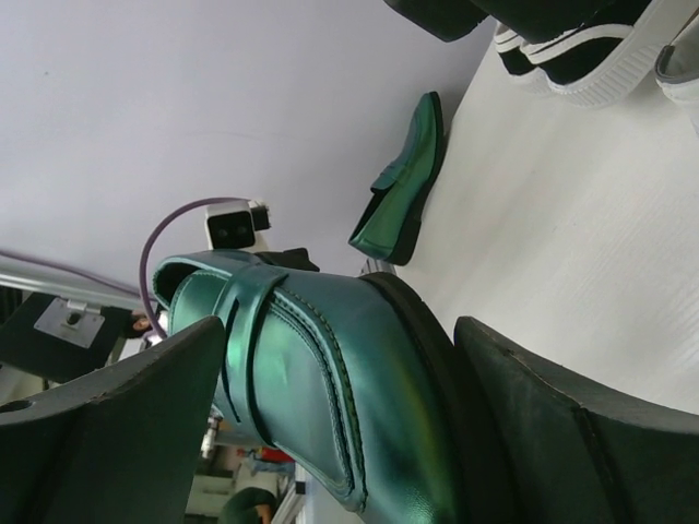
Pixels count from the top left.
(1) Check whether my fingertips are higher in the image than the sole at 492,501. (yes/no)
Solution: yes
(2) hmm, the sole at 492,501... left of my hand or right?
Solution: right
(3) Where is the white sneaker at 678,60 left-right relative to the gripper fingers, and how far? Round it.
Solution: right 18 cm
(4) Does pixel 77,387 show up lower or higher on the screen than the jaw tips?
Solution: lower
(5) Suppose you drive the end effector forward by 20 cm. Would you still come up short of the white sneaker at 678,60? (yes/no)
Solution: no
